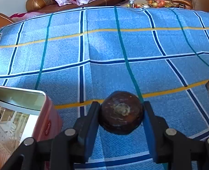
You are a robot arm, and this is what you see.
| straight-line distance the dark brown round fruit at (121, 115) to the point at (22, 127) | 13.7 cm. |
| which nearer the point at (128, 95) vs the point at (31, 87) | The point at (128, 95). |
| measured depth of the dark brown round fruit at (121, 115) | 10.3 cm. |
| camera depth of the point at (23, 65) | 24.5 cm. |
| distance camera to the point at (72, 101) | 18.6 cm. |
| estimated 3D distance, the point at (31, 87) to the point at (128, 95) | 16.9 cm. |
